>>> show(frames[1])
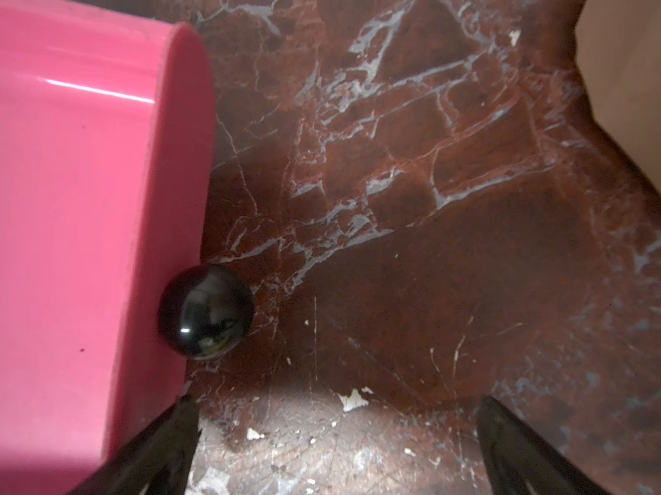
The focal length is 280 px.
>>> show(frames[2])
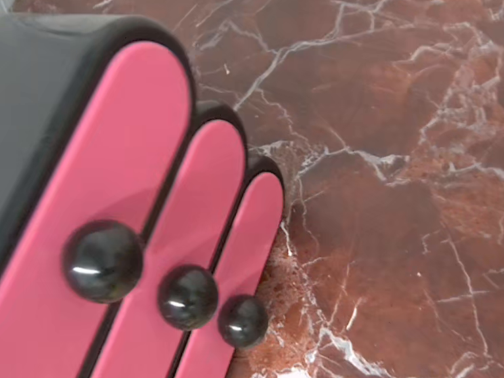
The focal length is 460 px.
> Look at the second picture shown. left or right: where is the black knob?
left
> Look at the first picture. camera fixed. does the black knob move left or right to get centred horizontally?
right
